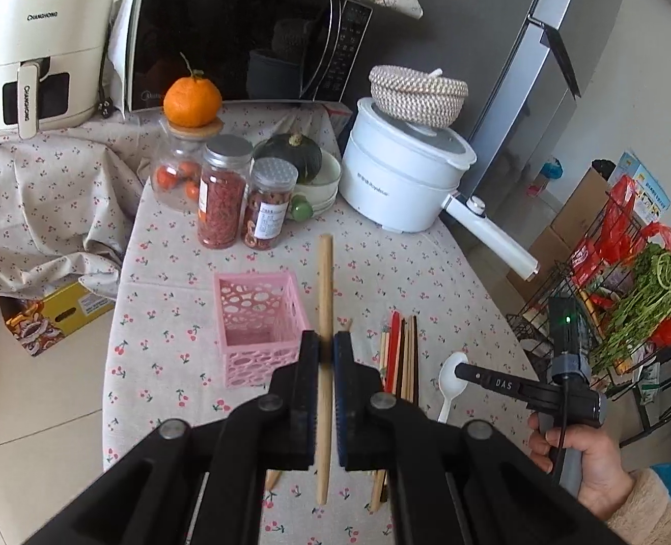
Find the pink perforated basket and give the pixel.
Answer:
(257, 324)

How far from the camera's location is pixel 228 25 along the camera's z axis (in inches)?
13.95

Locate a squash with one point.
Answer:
(298, 161)

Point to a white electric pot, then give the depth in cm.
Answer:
(400, 176), 47.2 cm

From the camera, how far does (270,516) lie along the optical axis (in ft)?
0.705

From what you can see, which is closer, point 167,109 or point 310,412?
point 310,412

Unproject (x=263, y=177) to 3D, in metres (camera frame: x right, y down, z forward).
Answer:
(-0.085, -0.112, 0.350)

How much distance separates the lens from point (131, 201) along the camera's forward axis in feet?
1.591

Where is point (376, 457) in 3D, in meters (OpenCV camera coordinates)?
(0.011, 0.046, 0.067)

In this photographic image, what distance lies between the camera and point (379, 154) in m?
0.468

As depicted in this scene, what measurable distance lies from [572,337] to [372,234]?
1.245ft

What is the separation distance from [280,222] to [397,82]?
285 millimetres

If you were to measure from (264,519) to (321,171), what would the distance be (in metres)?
0.488

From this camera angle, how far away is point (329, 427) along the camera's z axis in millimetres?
145

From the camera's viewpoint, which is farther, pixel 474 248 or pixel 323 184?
pixel 474 248

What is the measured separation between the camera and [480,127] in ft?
1.905

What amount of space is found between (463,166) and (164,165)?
1.475 ft

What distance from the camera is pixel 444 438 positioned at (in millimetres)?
69

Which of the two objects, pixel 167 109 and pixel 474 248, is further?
pixel 474 248

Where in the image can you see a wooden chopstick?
(325, 298)

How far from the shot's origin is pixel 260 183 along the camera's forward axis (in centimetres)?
35.4
